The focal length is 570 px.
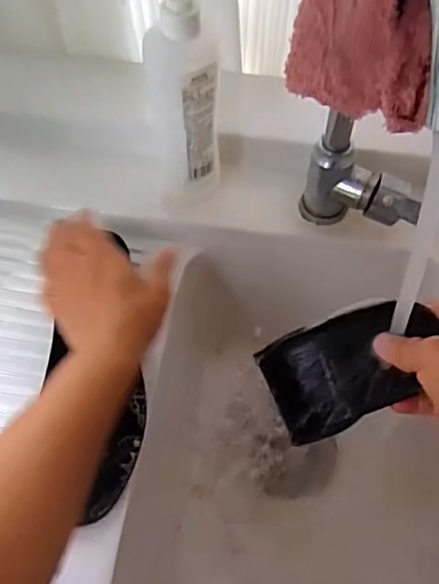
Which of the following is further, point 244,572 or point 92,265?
point 244,572

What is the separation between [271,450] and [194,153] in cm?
33.1

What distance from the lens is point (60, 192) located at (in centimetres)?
77.5

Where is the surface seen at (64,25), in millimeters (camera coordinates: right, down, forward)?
(-171, -293, 645)

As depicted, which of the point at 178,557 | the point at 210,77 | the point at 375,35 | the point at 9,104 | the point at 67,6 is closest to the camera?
the point at 375,35

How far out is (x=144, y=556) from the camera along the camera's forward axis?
1.777 feet

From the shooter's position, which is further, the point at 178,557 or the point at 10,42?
the point at 10,42

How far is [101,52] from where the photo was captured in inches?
26.02

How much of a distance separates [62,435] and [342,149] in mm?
348

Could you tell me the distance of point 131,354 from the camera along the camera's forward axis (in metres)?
0.408

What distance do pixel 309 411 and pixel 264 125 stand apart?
0.382 m

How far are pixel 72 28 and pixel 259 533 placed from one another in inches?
23.11

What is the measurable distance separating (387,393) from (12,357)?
415 mm

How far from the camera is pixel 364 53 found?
13.75 inches

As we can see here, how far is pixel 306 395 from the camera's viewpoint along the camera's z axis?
0.428 meters

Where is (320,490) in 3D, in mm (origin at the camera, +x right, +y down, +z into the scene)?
(113, 221, 624)

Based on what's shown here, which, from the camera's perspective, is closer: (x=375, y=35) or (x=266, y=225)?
(x=375, y=35)

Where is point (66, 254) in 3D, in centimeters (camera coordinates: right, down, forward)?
(-11.8, -2.9, 44.6)

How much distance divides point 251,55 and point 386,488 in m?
0.535

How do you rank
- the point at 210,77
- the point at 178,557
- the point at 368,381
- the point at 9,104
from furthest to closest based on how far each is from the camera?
the point at 9,104 > the point at 178,557 > the point at 210,77 > the point at 368,381

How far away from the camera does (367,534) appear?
1.973 feet

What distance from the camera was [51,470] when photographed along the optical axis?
0.332 m

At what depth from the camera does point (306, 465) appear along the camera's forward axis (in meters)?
0.631
